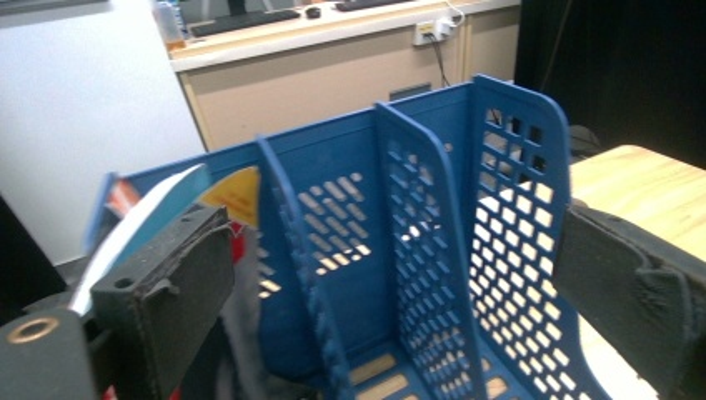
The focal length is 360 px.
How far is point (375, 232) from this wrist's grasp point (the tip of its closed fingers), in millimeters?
193

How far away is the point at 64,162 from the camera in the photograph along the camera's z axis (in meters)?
1.289

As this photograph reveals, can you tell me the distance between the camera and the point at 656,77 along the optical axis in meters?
1.325

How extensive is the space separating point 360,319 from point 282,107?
52.41 inches

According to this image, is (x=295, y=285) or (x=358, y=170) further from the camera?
(x=295, y=285)

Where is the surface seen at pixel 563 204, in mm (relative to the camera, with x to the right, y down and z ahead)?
(133, 2, 228)

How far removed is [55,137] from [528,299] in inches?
60.60

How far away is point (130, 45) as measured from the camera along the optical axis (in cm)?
120.0

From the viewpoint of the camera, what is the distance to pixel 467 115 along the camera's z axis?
0.283 metres

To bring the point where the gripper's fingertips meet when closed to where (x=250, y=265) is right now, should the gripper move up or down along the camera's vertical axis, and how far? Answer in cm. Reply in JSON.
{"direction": "down", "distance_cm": 3.8}

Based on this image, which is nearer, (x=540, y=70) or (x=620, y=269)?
(x=620, y=269)

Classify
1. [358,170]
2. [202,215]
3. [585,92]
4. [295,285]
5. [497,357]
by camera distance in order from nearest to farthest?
[202,215]
[358,170]
[295,285]
[497,357]
[585,92]

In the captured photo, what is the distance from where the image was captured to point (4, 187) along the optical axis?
1.256 m

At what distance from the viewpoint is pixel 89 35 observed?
1.145m

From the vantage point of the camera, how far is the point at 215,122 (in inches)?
57.60

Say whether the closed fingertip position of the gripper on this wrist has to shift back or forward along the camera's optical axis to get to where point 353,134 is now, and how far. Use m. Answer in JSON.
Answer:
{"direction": "forward", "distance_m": 0.139}

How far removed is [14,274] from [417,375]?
54.55 inches

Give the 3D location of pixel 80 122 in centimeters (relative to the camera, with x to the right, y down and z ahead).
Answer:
(-95.3, -27.1, 125.0)

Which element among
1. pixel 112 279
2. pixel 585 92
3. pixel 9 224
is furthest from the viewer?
pixel 585 92

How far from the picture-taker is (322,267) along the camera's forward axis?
30.2 cm

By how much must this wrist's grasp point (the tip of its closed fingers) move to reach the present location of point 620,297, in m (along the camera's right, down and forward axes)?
(0.045, 0.013, -0.039)

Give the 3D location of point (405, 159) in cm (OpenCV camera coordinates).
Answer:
(3.3, -2.6, 23.1)

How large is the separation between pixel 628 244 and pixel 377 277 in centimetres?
27.0

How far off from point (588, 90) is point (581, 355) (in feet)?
5.558

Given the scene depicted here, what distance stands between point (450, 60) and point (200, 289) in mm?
1872

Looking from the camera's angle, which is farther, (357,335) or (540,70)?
(540,70)

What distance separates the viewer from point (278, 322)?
1.021ft
